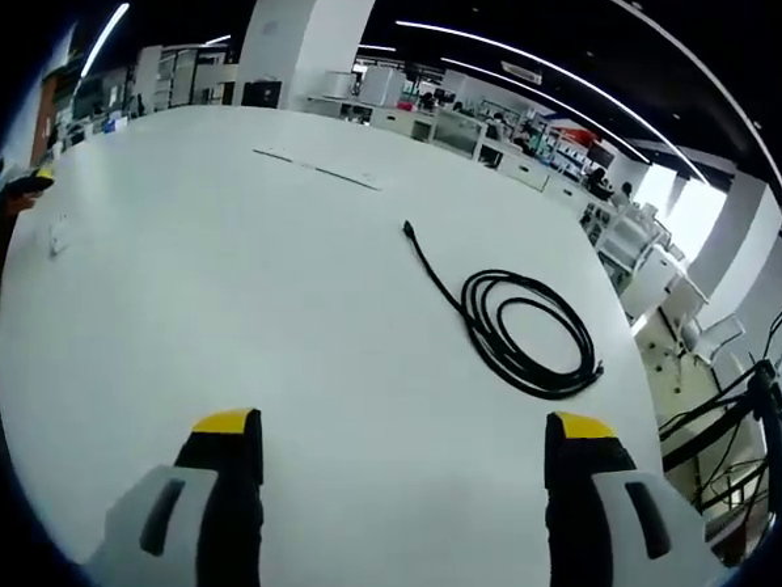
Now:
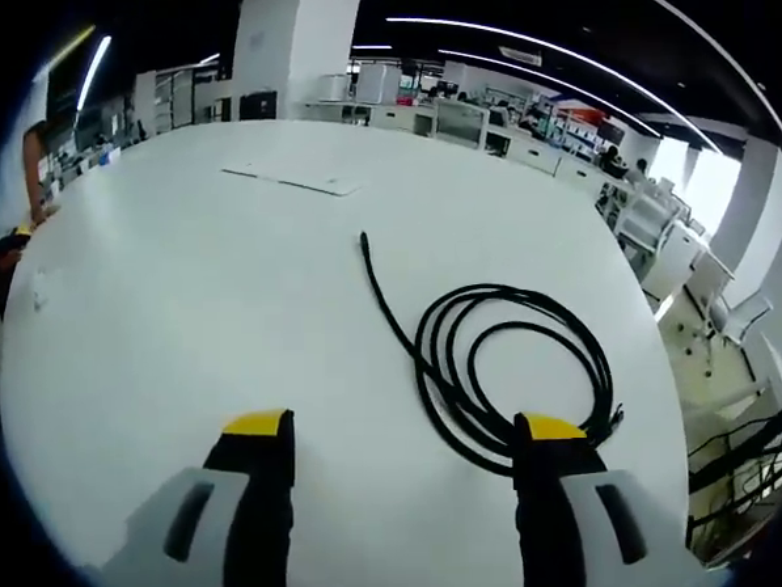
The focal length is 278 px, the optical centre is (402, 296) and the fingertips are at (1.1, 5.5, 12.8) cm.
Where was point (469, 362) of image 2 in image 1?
[499, 319]
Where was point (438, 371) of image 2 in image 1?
[481, 324]
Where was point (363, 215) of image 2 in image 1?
[398, 208]
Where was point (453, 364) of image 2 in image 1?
[490, 319]
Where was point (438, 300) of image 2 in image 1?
[471, 276]
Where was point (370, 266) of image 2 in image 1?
[418, 248]
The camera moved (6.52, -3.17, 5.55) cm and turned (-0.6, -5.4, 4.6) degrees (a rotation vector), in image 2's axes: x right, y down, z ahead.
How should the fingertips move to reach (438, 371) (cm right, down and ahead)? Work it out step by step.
Same point in image 1: (481, 324)
Lens distortion: small
With the camera's turn undone = (481, 324) rotated by (0.6, 5.4, -4.6) degrees = (512, 314)
Shift in x = 512 - 438 = 74 px
Pixels from centre = 512 - 402 = 110 px
Depth = (focal length * move right - pixels from centre * move ahead) / shift = (278 * 6.52 - 110 * 5.55) / 74 = (1812.56 - 610.5) / 74 = 1202.06 / 74 = 16.2 cm
Right of the camera ~ 2.2 cm
Down from the camera ~ 4.5 cm
From the fingertips = (right, down, depth) - fingertips = (2.2, 4.5, 16.2) - (1.1, 5.5, 12.8) = (1.1, -1.0, 3.4) cm
Between the fingers? no
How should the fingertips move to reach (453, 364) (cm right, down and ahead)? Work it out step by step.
Same point in image 1: (490, 319)
Lens distortion: small
With the camera's turn undone = (490, 319) rotated by (0.6, 5.4, -4.6) degrees = (521, 308)
Shift in x = 521 - 453 = 68 px
Pixels from centre = 521 - 402 = 119 px
Depth = (focal length * move right - pixels from centre * move ahead) / shift = (278 * 6.52 - 119 * 5.55) / 68 = (1812.56 - 660.45) / 68 = 1152.11 / 68 = 16.9 cm
Right of the camera ~ 3.2 cm
Down from the camera ~ 4.3 cm
From the fingertips = (right, down, depth) - fingertips = (3.2, 4.3, 16.9) - (1.1, 5.5, 12.8) = (2.1, -1.2, 4.1) cm
Between the fingers? no
